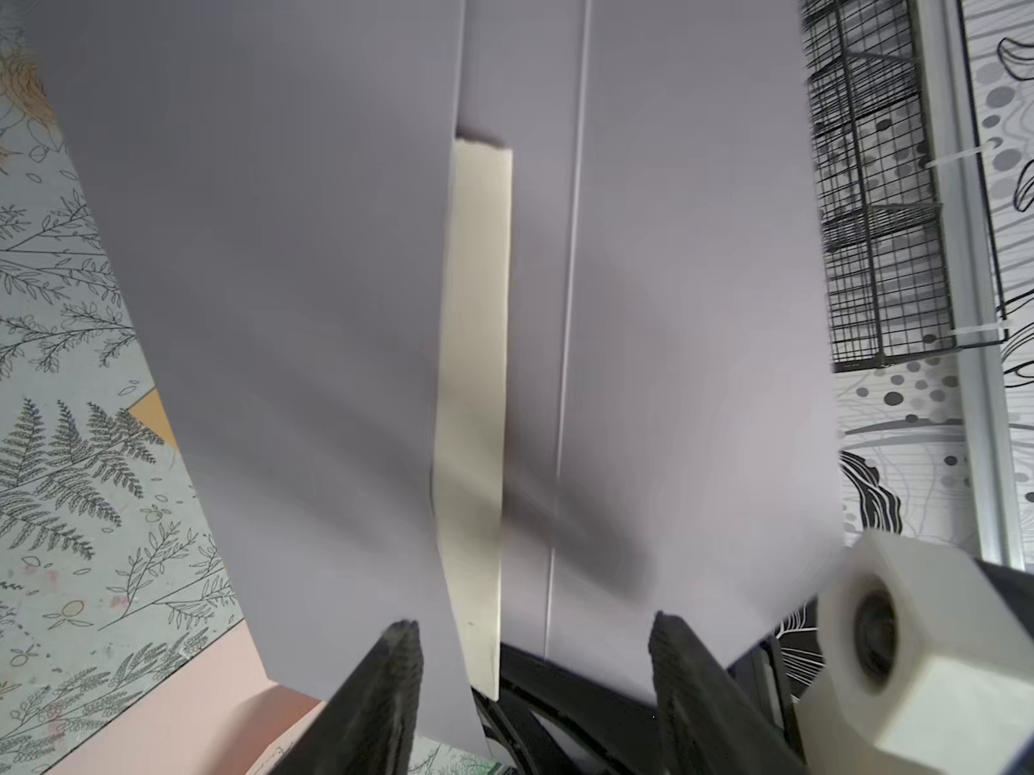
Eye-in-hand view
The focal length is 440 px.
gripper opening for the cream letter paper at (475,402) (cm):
1.5
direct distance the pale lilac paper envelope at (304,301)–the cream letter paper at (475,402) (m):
0.040
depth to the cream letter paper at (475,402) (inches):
3.6
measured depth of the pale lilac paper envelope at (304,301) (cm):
9.0
